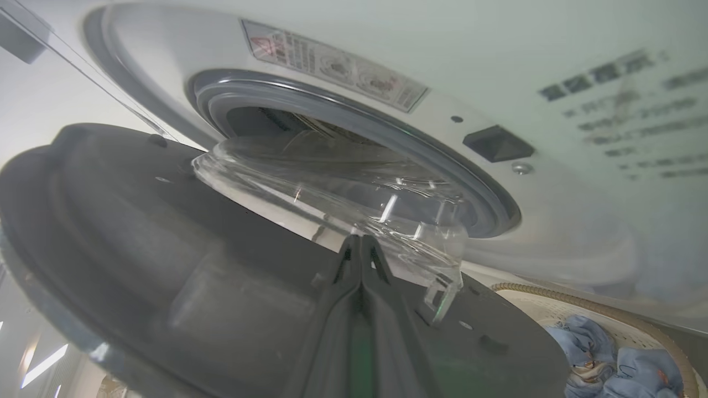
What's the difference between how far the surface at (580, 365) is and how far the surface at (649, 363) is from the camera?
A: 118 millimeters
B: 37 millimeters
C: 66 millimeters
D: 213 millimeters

C

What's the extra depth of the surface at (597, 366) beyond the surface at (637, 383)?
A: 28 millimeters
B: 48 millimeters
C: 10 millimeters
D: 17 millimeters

B

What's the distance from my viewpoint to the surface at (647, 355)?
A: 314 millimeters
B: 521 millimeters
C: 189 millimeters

A

